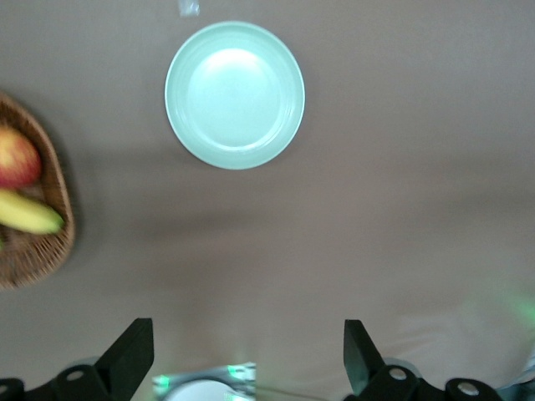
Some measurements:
Operator: Which way, and how far, should the hand shift sideways to be centered on the mint-green plate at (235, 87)?
Robot: Left: 4.1 centimetres.
Operator: Which way should the end effector shift to line up with the red-yellow apple, left or right?
Robot: Left.
Operator: how far do the fingers have to go forward to get to the mint-green plate
Robot: ~32.3 centimetres.
Operator: In gripper-forward terms, how far away is the red-yellow apple from the tips?
Robot: ~22.8 centimetres.
Operator: vertical offset, wrist-cam image, gripper line to the red-yellow apple
Robot: Up: 9.9 centimetres.
